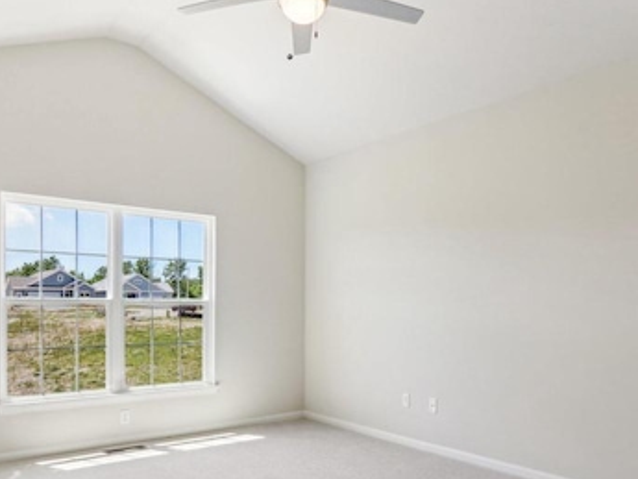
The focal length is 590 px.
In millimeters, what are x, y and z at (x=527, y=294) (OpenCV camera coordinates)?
(1453, 393, 4032)

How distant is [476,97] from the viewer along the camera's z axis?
439 centimetres

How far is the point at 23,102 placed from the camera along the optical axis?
15.5 feet

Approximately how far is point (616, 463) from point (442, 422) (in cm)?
140

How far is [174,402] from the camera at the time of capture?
17.1 feet

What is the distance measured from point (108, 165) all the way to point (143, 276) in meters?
0.98

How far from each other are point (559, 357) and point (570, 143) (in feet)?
4.61

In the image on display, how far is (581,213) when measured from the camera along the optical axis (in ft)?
12.4

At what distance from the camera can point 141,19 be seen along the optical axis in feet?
15.6

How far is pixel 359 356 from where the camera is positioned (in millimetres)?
5411

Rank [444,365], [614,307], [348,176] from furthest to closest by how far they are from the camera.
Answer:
[348,176] > [444,365] > [614,307]

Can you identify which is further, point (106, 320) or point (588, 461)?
point (106, 320)

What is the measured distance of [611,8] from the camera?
10.8ft

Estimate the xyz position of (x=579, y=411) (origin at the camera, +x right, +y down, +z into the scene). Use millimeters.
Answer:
(1676, 1107, 3642)

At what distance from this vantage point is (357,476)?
3969mm

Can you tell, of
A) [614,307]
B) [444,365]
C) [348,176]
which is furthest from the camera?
[348,176]

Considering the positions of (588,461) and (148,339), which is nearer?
(588,461)

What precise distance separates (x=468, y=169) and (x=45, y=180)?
3.27 metres

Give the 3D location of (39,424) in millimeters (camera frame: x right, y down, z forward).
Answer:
(-2164, 1447, 4561)

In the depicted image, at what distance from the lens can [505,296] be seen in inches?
164

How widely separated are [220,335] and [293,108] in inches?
85.5

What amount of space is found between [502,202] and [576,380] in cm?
135

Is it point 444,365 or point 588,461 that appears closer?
point 588,461
